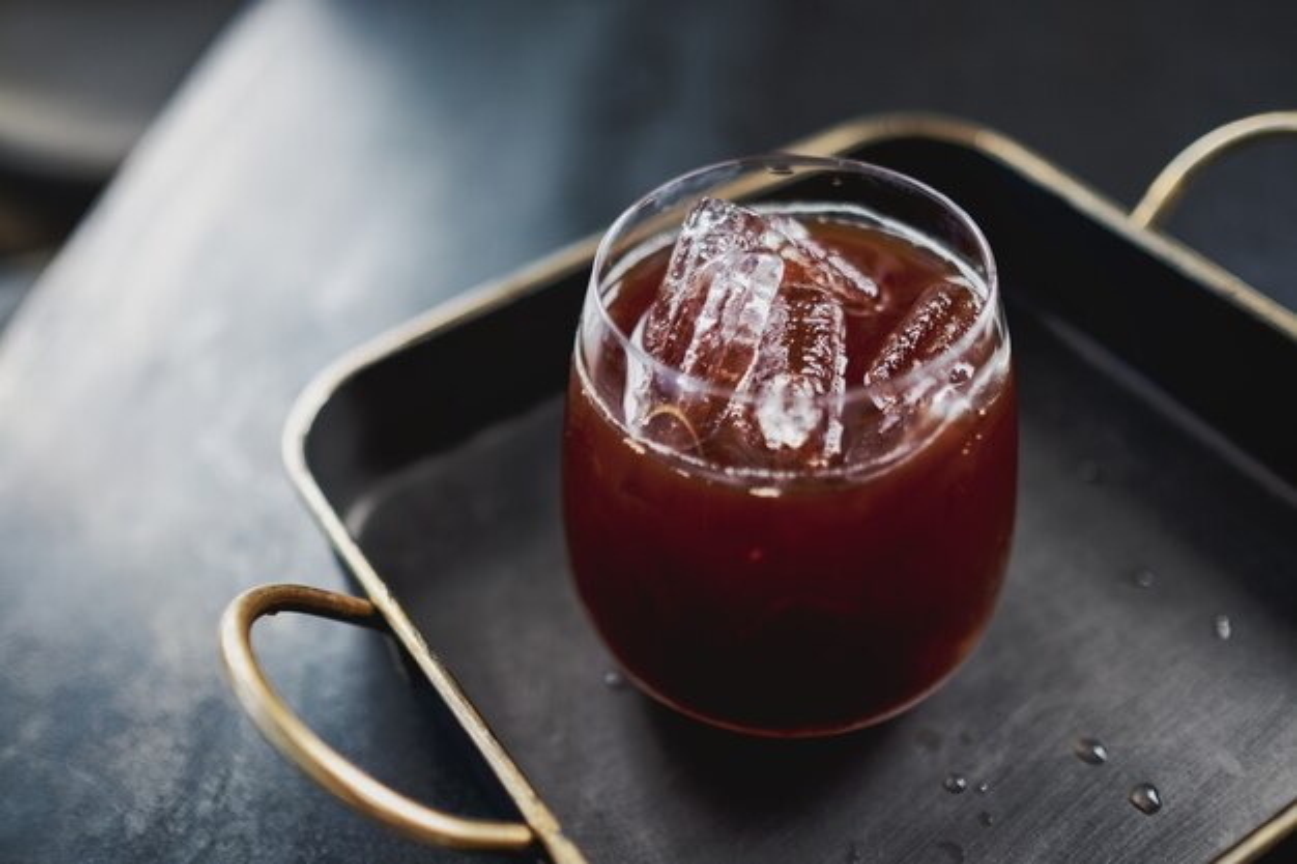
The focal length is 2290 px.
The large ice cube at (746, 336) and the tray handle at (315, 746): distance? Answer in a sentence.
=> The Euclidean distance from the large ice cube at (746, 336) to the tray handle at (315, 746) measures 116mm.
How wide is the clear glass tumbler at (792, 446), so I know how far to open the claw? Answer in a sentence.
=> The clear glass tumbler at (792, 446) is approximately 90mm in width.
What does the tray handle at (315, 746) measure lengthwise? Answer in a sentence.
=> In real life, the tray handle at (315, 746) is about 78mm long.
